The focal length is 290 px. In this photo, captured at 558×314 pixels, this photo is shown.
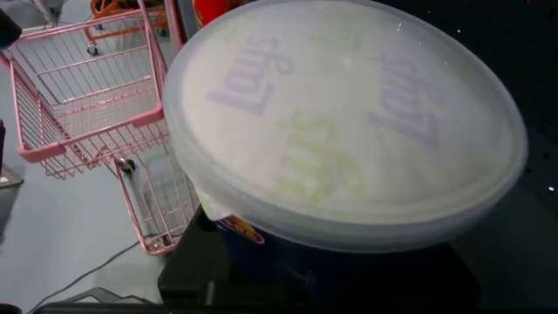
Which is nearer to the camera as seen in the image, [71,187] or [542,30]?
[542,30]

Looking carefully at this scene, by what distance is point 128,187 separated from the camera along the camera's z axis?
136.6 cm

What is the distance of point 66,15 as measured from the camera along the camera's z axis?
2.355 metres

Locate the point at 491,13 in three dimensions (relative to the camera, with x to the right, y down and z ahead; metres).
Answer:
(0.216, -0.147, 0.292)

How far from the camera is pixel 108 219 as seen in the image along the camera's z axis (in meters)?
1.301

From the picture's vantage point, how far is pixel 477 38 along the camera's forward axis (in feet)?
1.018

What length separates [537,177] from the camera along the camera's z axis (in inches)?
10.93

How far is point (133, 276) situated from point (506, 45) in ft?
4.248

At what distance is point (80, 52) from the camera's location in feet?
6.773

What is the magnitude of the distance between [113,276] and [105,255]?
11.7 cm

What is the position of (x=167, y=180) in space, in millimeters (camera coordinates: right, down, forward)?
(-530, 112, 1365)

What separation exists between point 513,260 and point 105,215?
1475 mm

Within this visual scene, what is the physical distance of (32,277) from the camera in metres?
1.133

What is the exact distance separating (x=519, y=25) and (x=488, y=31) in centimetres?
2.9

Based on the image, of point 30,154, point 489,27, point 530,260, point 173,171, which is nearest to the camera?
point 530,260

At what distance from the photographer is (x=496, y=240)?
0.263 meters

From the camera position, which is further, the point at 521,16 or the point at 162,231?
the point at 162,231

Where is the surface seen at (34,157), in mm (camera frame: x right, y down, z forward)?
(-506, 0, 591)

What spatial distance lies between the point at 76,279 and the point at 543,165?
1.455m

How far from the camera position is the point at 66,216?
52.62 inches

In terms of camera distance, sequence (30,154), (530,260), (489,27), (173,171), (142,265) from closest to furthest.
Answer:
1. (530,260)
2. (489,27)
3. (30,154)
4. (142,265)
5. (173,171)

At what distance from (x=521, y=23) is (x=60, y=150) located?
2.570 ft

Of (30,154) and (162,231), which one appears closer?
(30,154)
